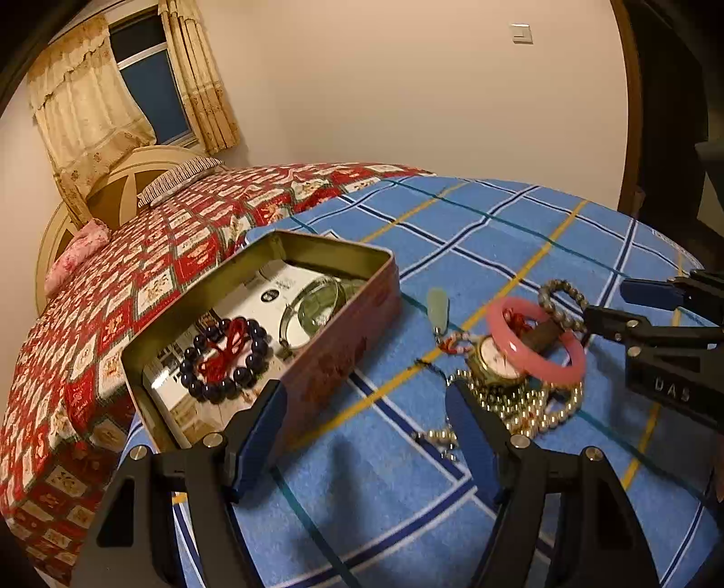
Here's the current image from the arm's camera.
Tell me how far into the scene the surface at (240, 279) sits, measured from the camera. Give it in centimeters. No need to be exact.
about 25 centimetres
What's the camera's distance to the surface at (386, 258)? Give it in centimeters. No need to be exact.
about 20 centimetres
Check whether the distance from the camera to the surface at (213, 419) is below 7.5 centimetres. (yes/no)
no
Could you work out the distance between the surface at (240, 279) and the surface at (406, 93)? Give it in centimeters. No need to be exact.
about 140 centimetres
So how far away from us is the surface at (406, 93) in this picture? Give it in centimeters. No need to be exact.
about 109 centimetres
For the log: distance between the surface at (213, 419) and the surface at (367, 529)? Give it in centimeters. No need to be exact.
about 12 centimetres
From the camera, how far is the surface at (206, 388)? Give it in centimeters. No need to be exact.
about 17 centimetres
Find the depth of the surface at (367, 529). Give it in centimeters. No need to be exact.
about 11 centimetres
